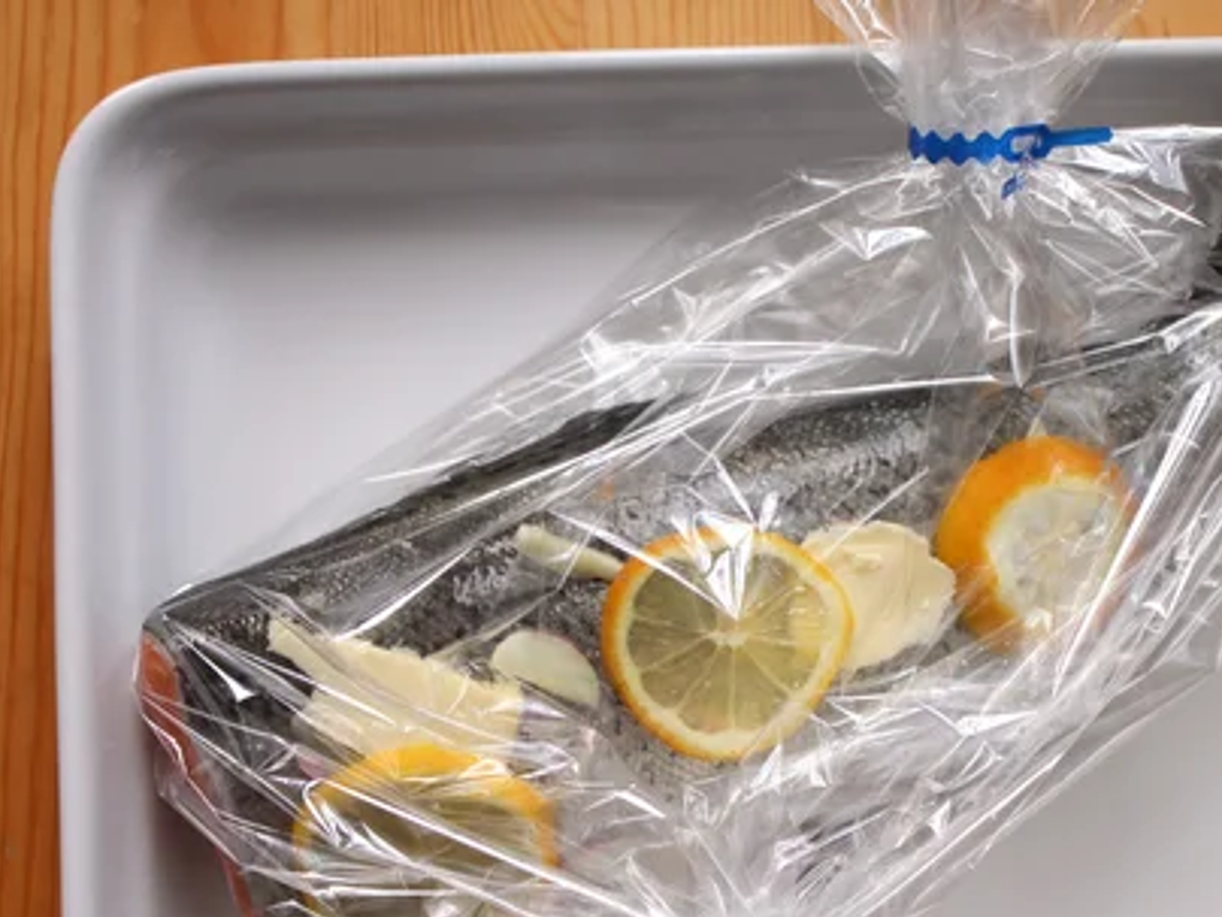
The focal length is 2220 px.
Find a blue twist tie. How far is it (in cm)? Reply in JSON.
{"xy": [1002, 143], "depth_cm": 53.9}
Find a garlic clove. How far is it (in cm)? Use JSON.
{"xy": [548, 667], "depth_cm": 51.9}
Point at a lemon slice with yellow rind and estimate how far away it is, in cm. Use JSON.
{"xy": [724, 640], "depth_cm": 51.4}
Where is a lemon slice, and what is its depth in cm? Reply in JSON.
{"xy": [421, 854], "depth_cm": 51.7}
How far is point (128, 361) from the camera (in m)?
0.566
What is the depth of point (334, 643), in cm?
51.9
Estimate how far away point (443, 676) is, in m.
0.519
